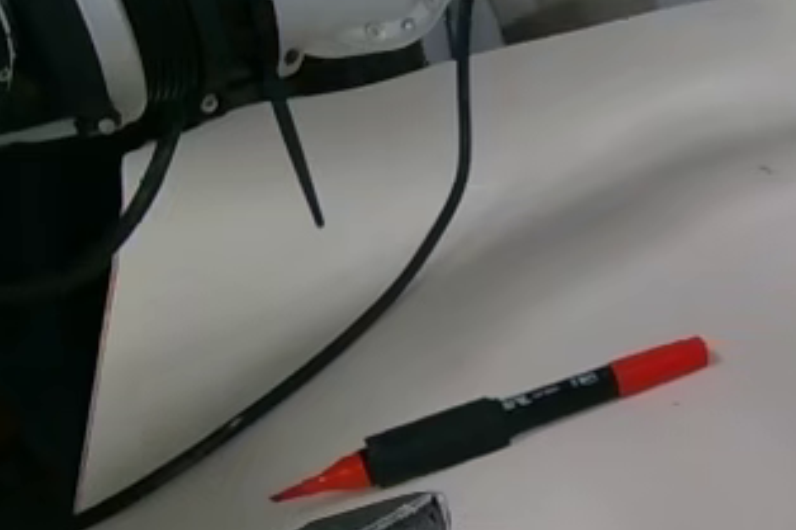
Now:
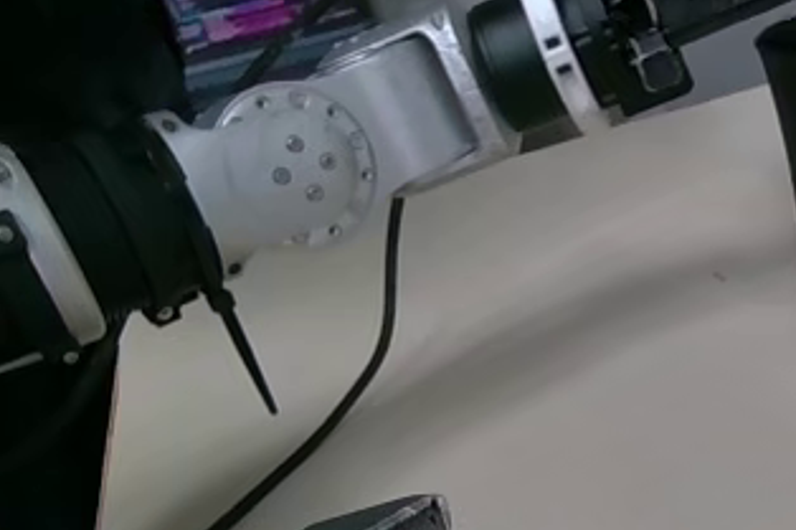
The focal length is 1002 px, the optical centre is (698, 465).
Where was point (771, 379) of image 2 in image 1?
out of view
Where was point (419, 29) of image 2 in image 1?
out of view
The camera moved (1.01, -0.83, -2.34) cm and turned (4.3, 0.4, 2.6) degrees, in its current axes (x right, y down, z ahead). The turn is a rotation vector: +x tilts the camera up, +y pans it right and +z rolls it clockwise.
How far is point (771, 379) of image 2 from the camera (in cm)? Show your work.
Same point in image 1: out of view, so can't triangulate
Depth ≈ 39.5 cm
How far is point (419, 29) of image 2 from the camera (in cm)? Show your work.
Same point in image 1: out of view, so can't triangulate
Depth ≈ 35.4 cm
